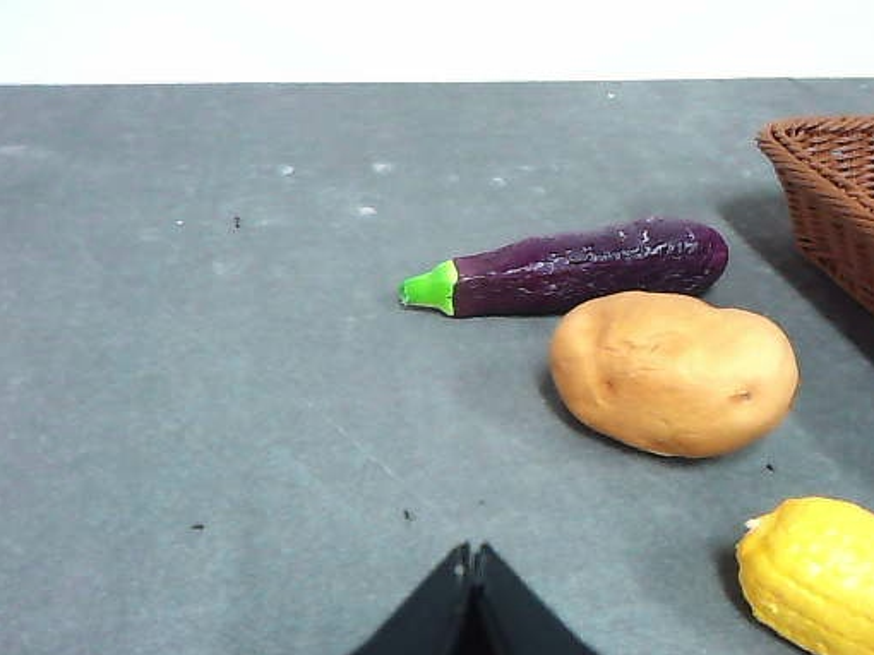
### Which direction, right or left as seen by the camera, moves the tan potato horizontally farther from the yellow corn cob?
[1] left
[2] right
[1]

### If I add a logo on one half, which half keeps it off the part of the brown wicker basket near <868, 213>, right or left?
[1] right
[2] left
[2]

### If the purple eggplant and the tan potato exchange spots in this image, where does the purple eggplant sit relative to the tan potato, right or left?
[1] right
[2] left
[1]

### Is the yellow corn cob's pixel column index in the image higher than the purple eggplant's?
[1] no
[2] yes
[2]

